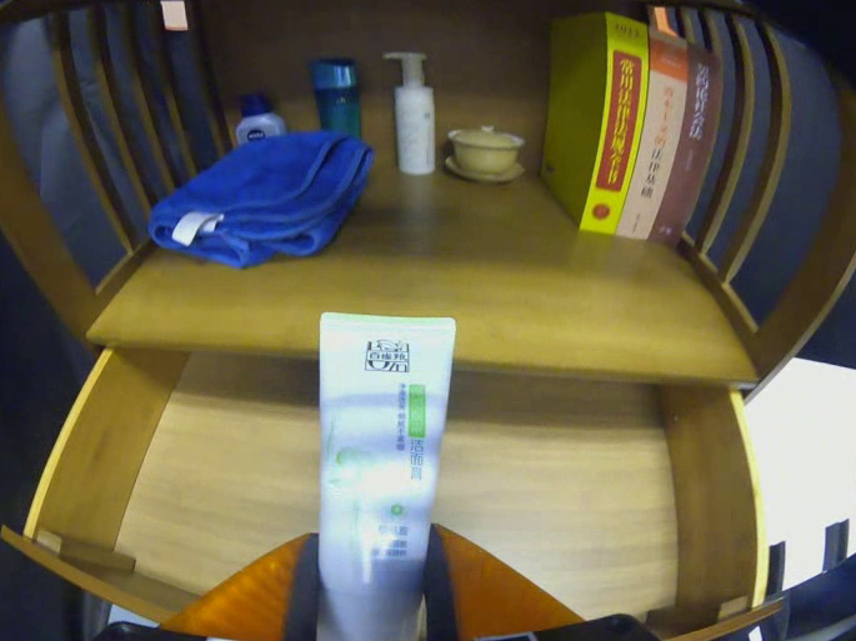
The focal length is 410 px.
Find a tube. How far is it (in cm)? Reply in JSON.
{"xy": [379, 462], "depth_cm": 11.9}
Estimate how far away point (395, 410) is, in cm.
11.8
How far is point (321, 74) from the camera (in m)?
0.315
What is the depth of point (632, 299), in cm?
26.8
